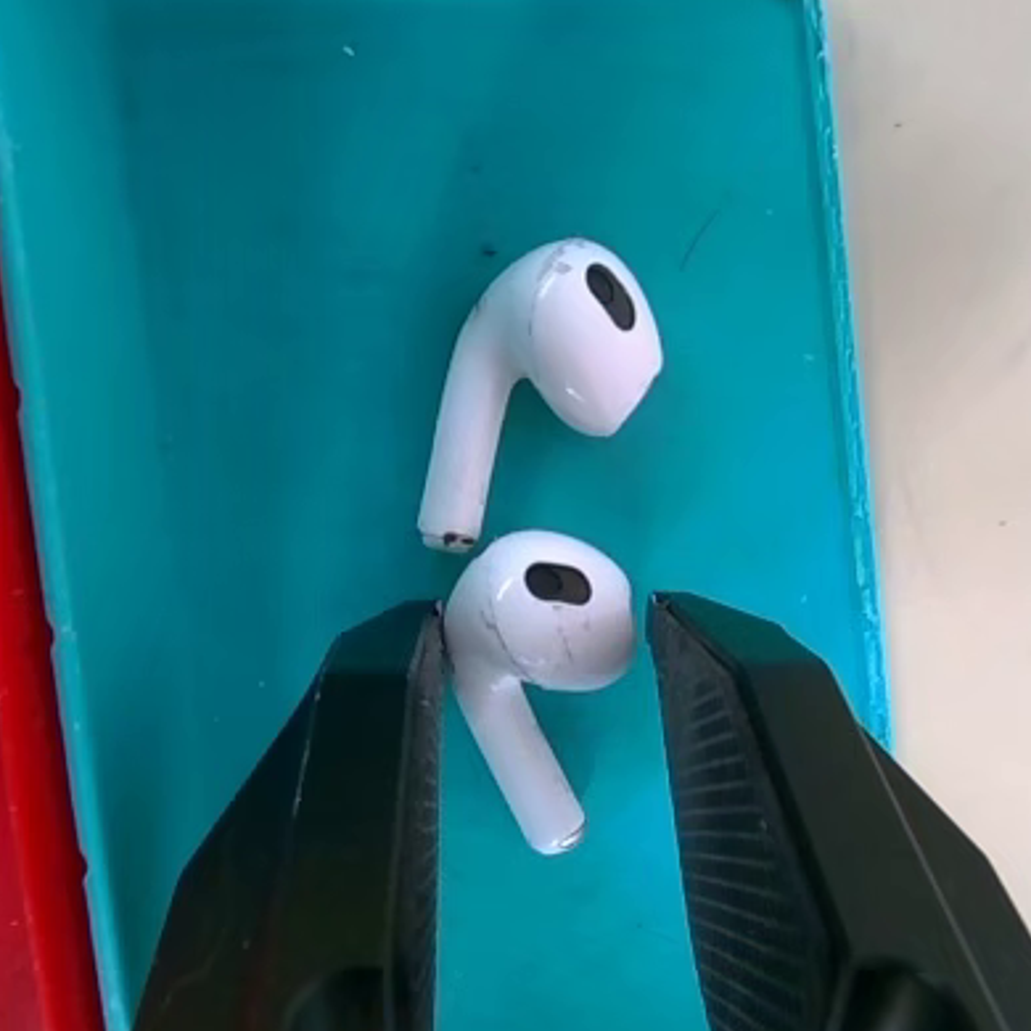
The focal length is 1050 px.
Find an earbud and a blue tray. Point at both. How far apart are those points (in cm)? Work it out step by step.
Earbud: at (543, 606), depth ≈ 9.7 cm
Blue tray: at (278, 136), depth ≈ 11.4 cm
Offset in the image plane ≈ 5.8 cm
Depth offset = 11.4 - 9.7 = 1.7 cm
Total distance = √(offset in the image plane² + depth offset²) = √(5.8² + 1.7²) = 6.0 cm
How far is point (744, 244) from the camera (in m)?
0.120
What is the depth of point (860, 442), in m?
0.122
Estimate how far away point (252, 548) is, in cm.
11.5
